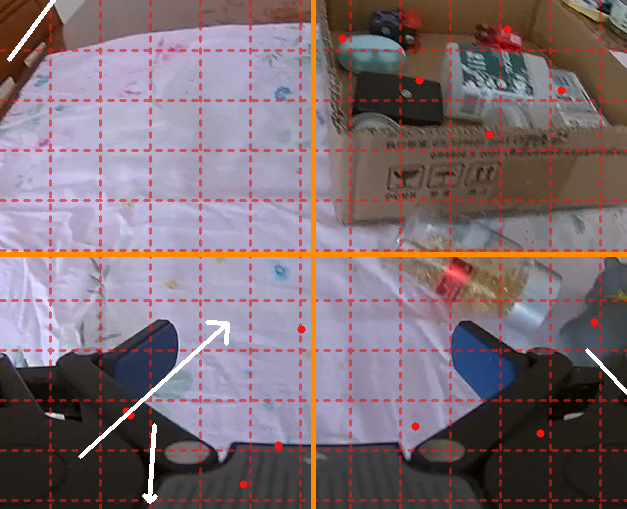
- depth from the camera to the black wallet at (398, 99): 30 cm
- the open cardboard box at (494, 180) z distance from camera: 24 cm
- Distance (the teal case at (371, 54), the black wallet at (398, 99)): 6 cm
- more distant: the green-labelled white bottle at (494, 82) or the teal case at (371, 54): the teal case
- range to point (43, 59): 41 cm
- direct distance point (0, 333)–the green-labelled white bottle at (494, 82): 37 cm
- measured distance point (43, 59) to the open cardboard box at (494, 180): 51 cm
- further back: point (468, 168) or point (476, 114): point (476, 114)
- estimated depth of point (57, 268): 25 cm
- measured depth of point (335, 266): 25 cm
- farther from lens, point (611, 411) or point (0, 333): point (0, 333)
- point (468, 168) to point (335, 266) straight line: 10 cm
